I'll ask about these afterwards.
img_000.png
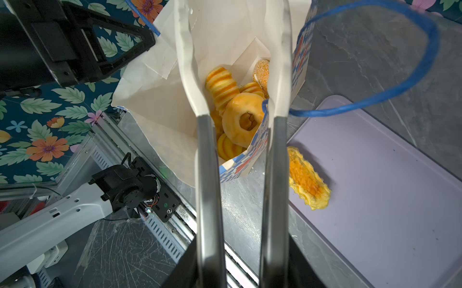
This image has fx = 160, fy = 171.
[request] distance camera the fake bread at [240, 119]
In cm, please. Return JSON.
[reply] {"answer_cm": 33.2}
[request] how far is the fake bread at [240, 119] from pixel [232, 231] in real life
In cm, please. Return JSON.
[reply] {"answer_cm": 27.1}
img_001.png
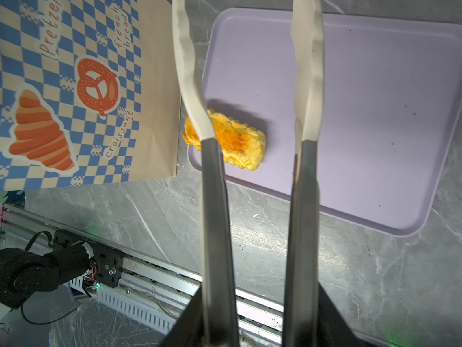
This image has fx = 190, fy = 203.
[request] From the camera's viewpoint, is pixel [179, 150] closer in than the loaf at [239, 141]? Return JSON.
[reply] {"answer": false}
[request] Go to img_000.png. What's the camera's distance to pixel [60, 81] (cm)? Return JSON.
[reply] {"answer_cm": 14.6}
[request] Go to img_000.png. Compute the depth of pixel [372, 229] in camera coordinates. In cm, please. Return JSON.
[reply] {"answer_cm": 34.4}
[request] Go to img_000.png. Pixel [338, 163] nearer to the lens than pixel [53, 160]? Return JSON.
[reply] {"answer": true}
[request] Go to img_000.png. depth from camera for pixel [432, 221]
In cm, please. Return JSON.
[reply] {"answer_cm": 32.4}
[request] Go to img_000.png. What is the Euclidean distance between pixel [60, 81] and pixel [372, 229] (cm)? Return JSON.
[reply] {"answer_cm": 53.5}
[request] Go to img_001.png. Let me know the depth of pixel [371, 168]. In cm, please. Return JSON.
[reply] {"answer_cm": 25.4}
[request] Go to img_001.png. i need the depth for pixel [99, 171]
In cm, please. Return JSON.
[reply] {"answer_cm": 26.5}
